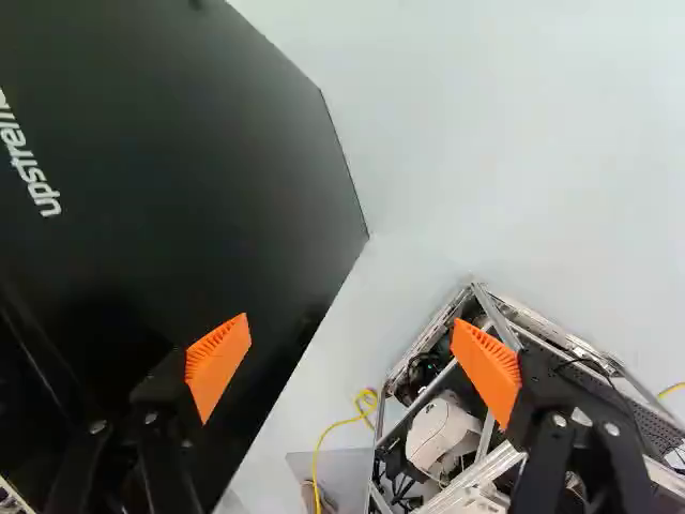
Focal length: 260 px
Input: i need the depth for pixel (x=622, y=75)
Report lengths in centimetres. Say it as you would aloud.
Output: fifty-nine centimetres
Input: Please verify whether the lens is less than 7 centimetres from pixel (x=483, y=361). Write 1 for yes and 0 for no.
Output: 0
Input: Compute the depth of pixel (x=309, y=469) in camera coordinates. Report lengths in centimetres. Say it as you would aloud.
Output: one hundred thirty centimetres
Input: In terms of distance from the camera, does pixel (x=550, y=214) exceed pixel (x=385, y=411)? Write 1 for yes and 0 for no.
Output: 0
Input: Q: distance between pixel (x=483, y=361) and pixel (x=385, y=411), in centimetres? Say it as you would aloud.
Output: one hundred two centimetres
